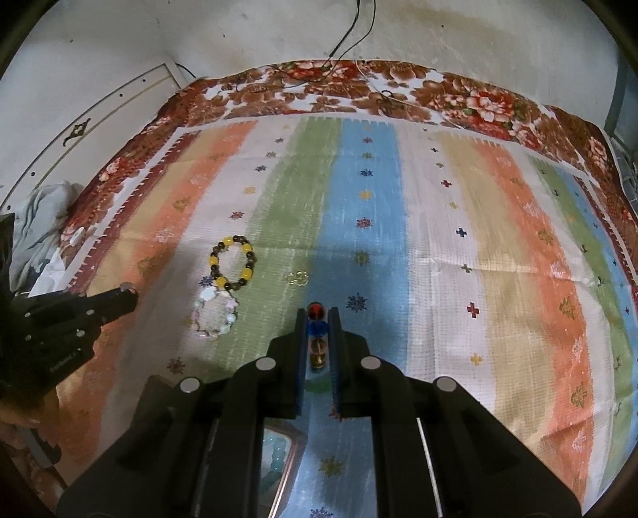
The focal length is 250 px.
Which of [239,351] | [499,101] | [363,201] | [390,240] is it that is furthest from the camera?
[499,101]

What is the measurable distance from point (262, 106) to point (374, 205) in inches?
21.03

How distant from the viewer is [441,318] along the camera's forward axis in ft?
0.799

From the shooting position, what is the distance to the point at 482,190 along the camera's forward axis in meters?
0.358

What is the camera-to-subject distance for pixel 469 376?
19.9 cm

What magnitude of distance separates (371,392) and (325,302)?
7.97 inches

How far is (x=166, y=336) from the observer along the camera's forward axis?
0.251 m

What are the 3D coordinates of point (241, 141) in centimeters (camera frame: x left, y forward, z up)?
(18.2, 50.8, 27.3)

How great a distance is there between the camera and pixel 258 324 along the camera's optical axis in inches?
10.20

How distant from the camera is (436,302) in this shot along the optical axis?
0.256 m

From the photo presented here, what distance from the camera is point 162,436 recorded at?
0.135 ft

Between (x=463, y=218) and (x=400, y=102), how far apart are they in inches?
18.96

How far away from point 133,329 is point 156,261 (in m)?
0.116

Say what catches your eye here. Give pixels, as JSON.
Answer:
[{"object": "glass lid", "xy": [279, 458]}]

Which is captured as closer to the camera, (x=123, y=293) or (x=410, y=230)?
(x=123, y=293)

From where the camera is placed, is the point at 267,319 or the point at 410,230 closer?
the point at 267,319

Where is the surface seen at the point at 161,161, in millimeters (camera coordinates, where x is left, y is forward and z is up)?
(426, 523, 260)

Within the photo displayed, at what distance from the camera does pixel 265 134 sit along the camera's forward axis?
51.4cm
